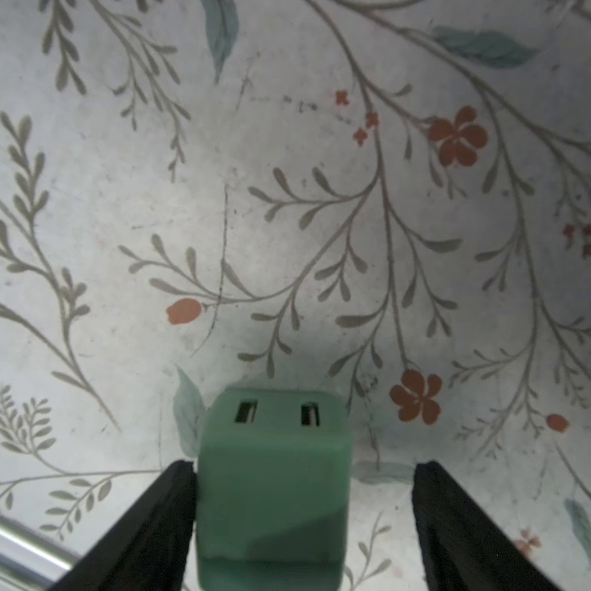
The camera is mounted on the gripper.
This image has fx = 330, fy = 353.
Centering the claw on the mint green rounded-cube plug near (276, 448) means moving it 1.0cm left and 1.9cm up.
